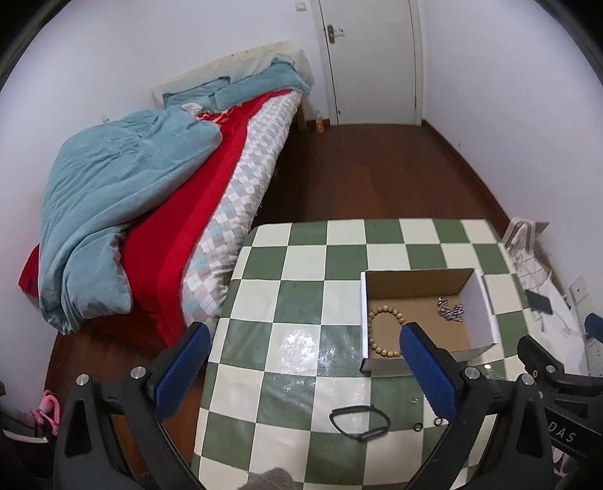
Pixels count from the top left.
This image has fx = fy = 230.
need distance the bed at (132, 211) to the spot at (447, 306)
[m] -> 0.711 meters
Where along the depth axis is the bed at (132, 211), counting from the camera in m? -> 0.467 meters
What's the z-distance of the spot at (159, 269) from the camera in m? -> 0.388 meters
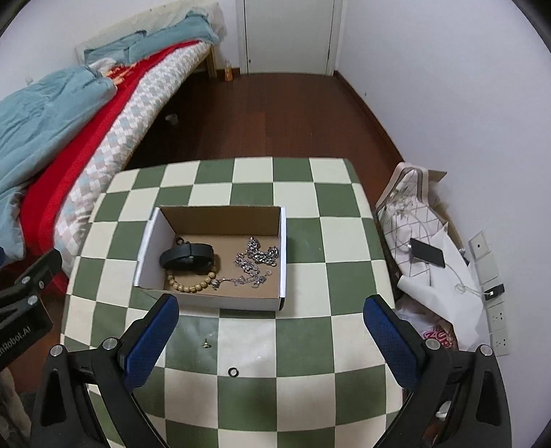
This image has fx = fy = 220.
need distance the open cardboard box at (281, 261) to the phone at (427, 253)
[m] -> 0.589 meters
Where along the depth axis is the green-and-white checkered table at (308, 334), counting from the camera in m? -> 0.262 meters
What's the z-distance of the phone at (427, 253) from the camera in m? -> 0.583 meters
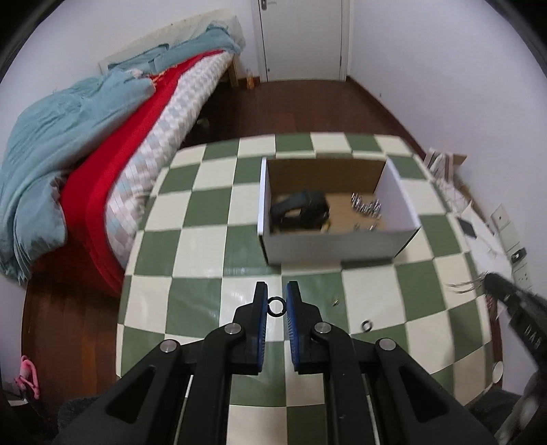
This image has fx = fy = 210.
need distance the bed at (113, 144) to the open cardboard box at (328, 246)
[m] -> 0.590 meters
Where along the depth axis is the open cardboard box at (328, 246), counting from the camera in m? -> 0.220 meters
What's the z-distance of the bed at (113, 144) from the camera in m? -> 0.407 meters
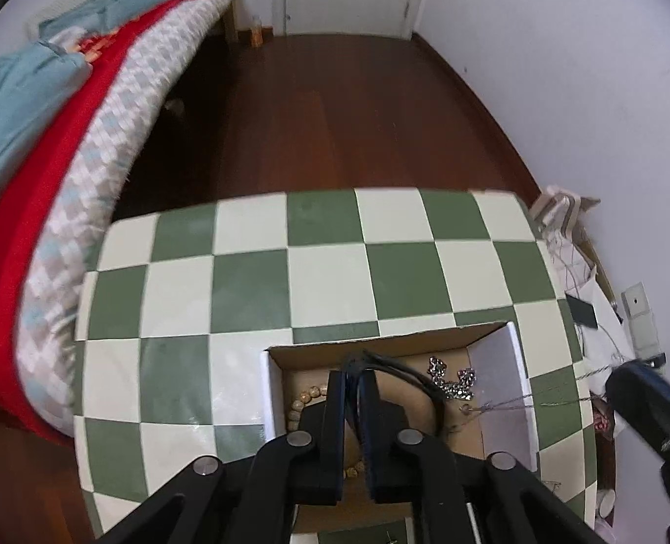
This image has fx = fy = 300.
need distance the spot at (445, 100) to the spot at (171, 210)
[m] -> 1.284 meters
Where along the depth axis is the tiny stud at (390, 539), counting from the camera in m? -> 0.173 meters
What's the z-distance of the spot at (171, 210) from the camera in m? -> 0.822 meters
